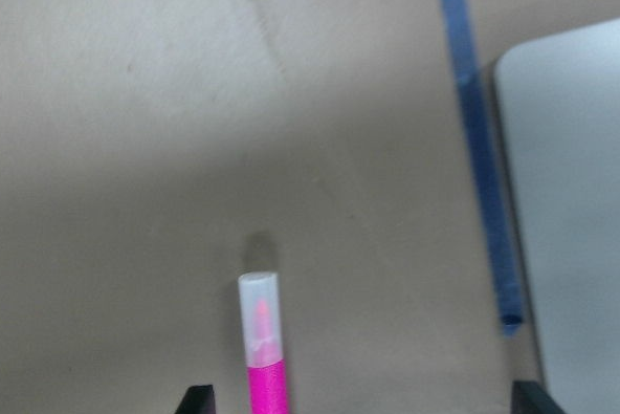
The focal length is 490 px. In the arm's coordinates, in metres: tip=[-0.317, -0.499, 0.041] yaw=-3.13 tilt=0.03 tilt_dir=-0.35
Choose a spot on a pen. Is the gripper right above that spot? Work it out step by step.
Pen: pixel (268, 385)
Going straight down, the gripper lands at: (355, 343)
Gap right in the picture: about -0.036 m
Gap up in the picture: about -0.015 m
Picture right, in the arm's axes = (cos(yaw), sin(yaw)) = (cos(-3.13), sin(-3.13)) = (-1.000, -0.012)
Picture up, in the arm's axes = (-sin(yaw), cos(yaw)) = (0.012, -1.000)
Move = gap right * picture right + gap up * picture up = -0.036 * (-1.000, -0.012) + (-0.015) * (0.012, -1.000) = (0.036, 0.015) m
Goal = tip + move = (-0.317, -0.499) + (0.036, 0.015) = (-0.281, -0.484) m
Length of the move = sqrt(0.036^2 + 0.015^2) = 0.039 m
Lined up (within 0.02 m)? 0.039 >= 0.02, so no
